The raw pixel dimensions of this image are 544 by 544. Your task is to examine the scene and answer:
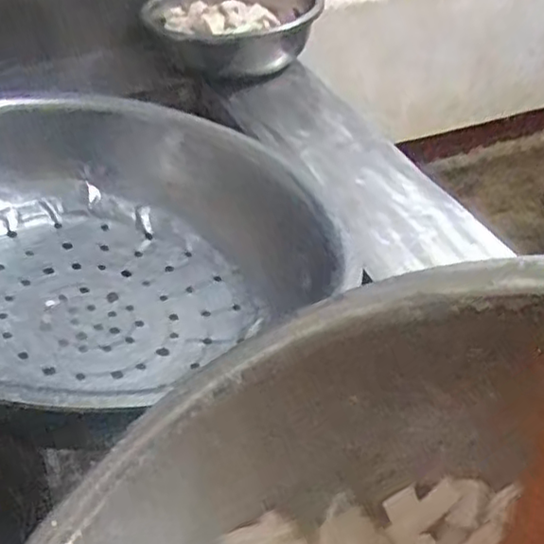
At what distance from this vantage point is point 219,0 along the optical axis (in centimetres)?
134.7

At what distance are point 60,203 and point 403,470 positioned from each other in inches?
28.11

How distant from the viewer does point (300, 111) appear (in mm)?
1370

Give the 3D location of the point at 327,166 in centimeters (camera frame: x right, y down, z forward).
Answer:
(8.7, -16.3, 105.3)

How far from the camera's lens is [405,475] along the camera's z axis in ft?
2.16

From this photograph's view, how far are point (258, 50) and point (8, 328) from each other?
0.71 m

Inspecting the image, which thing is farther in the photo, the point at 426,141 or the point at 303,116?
the point at 426,141

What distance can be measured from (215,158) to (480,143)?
1.97m

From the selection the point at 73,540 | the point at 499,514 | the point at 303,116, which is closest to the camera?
the point at 73,540

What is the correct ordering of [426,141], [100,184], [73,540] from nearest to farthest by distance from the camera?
[73,540] → [100,184] → [426,141]

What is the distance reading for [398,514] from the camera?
2.091ft

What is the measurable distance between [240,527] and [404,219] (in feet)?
1.65

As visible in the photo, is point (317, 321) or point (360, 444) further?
point (360, 444)

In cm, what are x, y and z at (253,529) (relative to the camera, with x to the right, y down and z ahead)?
(-1.7, 23.5, 62.3)

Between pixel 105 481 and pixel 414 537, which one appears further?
pixel 414 537

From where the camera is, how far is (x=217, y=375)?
1.916 feet

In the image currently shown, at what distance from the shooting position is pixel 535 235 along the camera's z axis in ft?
7.68

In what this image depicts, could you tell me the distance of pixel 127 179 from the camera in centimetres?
108.5

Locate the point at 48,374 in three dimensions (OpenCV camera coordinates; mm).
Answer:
(-278, 127, 841)

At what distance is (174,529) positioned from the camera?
1.961ft

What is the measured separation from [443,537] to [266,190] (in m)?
0.60

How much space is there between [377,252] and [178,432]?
418 millimetres

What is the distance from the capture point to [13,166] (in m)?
1.03
